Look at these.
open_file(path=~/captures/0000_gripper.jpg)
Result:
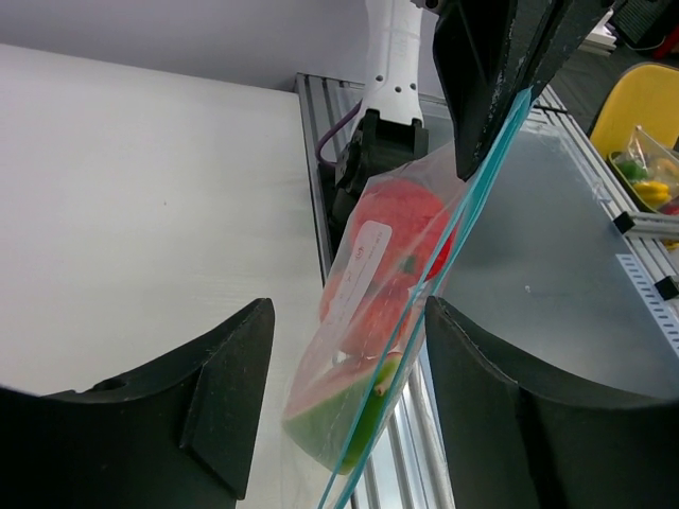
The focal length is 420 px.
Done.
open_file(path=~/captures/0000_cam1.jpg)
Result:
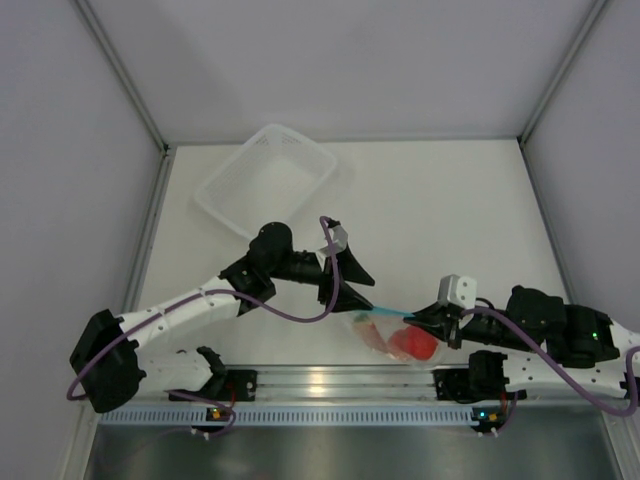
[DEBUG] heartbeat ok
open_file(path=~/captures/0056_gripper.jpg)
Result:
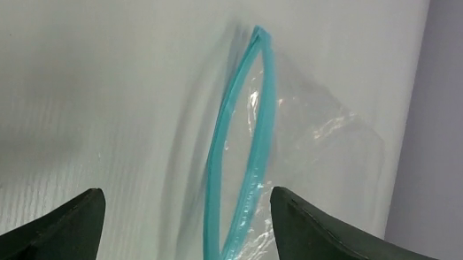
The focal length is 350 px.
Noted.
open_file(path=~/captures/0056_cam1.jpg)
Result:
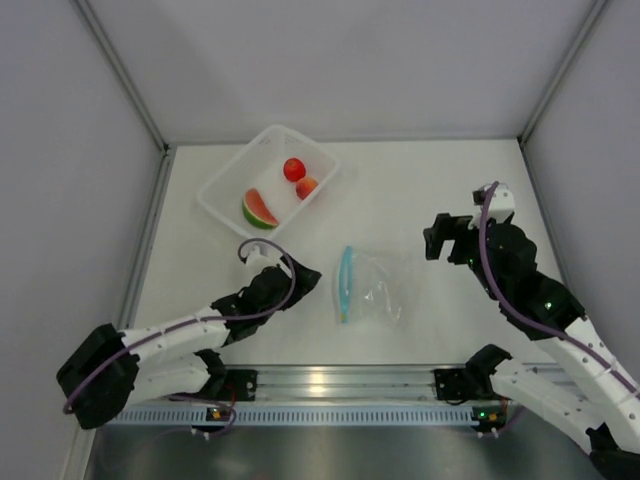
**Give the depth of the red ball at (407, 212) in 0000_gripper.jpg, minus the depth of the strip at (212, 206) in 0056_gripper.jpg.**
-5.6 centimeters

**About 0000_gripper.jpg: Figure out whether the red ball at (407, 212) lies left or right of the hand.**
right

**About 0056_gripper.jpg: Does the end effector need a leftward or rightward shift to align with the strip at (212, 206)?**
right

